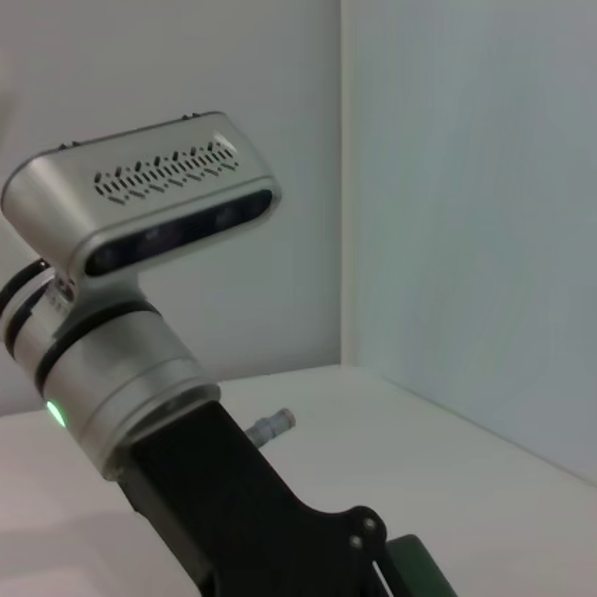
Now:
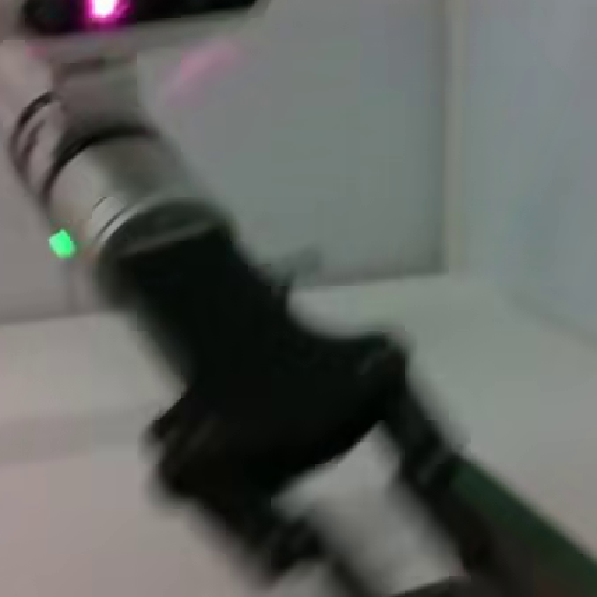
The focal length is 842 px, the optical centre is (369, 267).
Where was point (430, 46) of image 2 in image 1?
[328, 139]
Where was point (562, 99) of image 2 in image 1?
[452, 188]
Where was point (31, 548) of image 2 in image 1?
out of view
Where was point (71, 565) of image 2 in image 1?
out of view
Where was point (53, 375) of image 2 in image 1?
out of view
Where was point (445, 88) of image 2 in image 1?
[344, 178]
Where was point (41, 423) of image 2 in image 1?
out of view
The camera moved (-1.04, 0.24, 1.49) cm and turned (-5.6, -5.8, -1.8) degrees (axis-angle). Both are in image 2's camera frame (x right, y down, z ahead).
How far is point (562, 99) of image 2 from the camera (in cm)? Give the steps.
In image 1: (452, 188)
Lens distortion: small
Corrected for the turn = (452, 188) rotated by (5.6, 5.8, 1.8) degrees = (545, 106)
Disparity in x = 545 - 562 = -17 px
Pixels from centre = 545 - 369 = 176 px
Depth = (focal length × move right - pixels from centre × move ahead) / disparity = (842 × (-1.04) - 176 × 1.49) / (-17) = (-875.68 - 262.24) / (-17) = -1137.92 / (-17) = 66.9 cm
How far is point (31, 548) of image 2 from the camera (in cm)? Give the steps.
In image 1: out of view, so can't triangulate
Depth ≈ 41.7 cm
